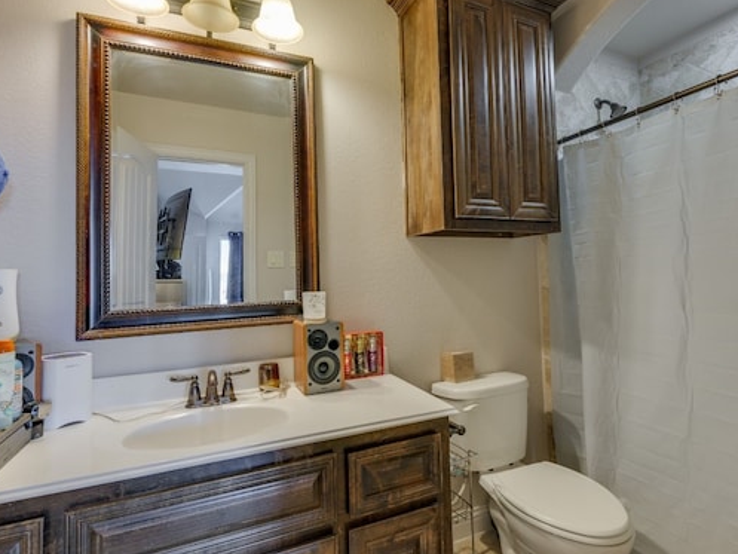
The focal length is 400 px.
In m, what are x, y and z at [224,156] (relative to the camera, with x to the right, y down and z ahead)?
(-0.51, -0.42, 1.43)

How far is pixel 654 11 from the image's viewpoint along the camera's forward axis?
1923 mm

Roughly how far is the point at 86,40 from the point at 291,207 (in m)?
0.78

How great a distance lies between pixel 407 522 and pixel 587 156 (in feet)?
5.38

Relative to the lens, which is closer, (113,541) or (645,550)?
(113,541)

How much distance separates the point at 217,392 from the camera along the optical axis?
1.30m

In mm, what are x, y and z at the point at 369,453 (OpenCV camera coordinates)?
(2, 458, 1032)

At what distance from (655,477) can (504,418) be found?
0.58 meters

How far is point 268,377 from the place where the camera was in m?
1.39

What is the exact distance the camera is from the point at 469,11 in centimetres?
148

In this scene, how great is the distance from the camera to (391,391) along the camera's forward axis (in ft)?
4.39

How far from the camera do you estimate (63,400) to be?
1086mm

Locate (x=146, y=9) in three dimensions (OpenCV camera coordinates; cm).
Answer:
(-66, -80, 122)

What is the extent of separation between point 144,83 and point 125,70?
6cm

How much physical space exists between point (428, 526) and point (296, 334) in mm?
718

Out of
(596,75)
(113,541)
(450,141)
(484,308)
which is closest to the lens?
(113,541)

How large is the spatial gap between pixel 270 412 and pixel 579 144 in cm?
172

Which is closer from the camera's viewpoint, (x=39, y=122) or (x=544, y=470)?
(x=39, y=122)

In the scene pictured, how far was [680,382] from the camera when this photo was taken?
1.40 meters

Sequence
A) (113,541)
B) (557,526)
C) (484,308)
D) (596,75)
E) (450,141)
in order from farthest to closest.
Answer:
1. (596,75)
2. (484,308)
3. (450,141)
4. (557,526)
5. (113,541)

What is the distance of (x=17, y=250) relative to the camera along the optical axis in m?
1.20

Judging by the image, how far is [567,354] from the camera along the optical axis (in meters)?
1.87

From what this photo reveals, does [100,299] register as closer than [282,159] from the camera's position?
Yes
